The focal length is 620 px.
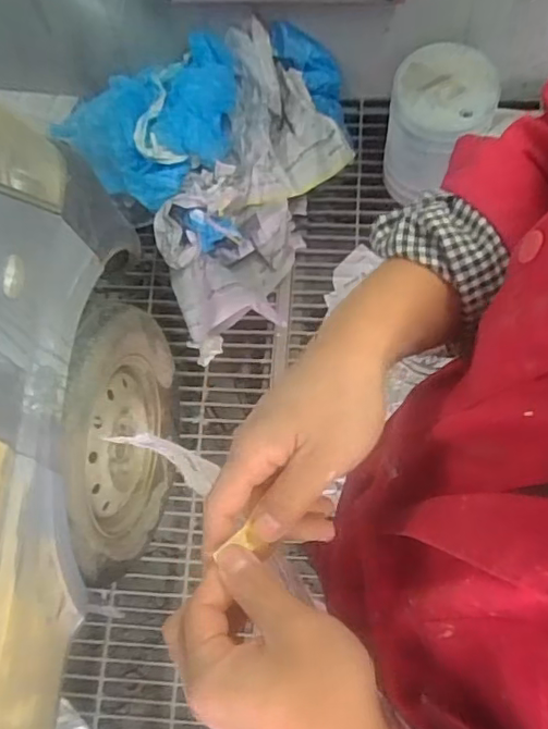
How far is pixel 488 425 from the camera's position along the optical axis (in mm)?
293

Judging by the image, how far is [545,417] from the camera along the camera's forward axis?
257 millimetres

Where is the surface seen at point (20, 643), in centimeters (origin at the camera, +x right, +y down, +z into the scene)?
(-34.8, 38.9, 82.6)

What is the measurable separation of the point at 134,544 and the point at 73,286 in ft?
2.057

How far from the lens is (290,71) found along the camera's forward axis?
1738mm

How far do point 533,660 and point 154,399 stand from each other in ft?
4.182

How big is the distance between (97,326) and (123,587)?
2.180 feet

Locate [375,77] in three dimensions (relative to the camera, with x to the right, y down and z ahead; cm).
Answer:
(28.9, -78.1, 183.2)

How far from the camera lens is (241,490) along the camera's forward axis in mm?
348

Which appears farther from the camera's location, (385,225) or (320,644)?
(385,225)

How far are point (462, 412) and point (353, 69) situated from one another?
170.8cm

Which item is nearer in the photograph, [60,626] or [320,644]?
[320,644]

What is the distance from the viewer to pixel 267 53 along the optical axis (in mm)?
1726

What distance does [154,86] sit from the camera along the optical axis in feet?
5.445

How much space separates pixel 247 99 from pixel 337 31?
0.915 feet

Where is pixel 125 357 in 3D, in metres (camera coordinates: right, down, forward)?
(-0.298, -0.003, 1.287)

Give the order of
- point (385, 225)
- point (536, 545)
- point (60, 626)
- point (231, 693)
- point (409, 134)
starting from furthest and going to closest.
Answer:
point (409, 134) → point (60, 626) → point (385, 225) → point (231, 693) → point (536, 545)

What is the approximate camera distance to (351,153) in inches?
68.44

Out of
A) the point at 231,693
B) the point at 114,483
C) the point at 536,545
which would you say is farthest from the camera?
the point at 114,483

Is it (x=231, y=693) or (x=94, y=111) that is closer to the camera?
(x=231, y=693)

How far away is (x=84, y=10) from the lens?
5.563 ft

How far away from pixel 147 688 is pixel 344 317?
1.321 metres

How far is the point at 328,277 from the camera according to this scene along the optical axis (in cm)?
175.5
